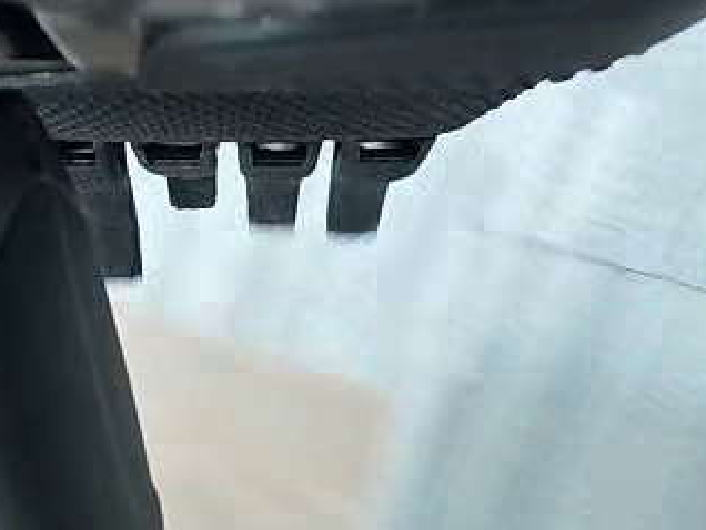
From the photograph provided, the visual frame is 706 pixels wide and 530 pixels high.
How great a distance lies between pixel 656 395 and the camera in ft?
1.945

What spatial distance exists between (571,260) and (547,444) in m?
0.168

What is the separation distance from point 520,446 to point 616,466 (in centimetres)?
7.7

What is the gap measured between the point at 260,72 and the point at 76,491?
42 millimetres

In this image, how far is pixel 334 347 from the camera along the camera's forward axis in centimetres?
74.2

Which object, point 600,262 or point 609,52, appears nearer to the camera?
point 609,52

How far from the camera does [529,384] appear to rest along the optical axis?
0.638m

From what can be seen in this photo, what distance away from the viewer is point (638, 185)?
2.122 feet

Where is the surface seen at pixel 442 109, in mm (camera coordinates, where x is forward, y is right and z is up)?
(80, 10, 17)

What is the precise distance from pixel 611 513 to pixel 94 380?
605mm

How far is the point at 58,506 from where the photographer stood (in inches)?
2.15

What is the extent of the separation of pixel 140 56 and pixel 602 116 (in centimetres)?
67.3

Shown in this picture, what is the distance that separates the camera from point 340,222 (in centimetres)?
15.1

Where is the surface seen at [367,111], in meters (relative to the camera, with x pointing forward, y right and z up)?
(0.080, 0.001, 0.017)

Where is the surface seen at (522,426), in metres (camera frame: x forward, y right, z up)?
(0.631, 0.152, -0.149)

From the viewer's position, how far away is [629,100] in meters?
0.670

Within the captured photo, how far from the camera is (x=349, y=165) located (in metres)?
0.129

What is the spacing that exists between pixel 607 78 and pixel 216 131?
2.188 feet

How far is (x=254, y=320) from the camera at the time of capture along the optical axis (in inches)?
31.62

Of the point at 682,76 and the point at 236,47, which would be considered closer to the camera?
the point at 236,47
